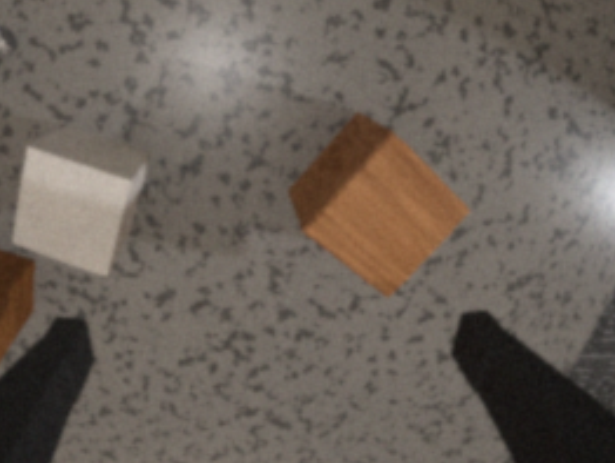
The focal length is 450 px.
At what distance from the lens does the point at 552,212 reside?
16.2 centimetres

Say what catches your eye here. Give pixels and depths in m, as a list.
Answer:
- bolt [1,43]: 0.099 m
- block [374,205]: 0.111 m

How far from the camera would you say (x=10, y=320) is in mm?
121

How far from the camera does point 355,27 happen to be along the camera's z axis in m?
0.12

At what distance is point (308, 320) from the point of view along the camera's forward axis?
0.16 metres

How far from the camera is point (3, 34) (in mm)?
100

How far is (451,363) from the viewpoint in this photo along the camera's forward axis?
18.3 centimetres

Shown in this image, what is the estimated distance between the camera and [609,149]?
0.16 m
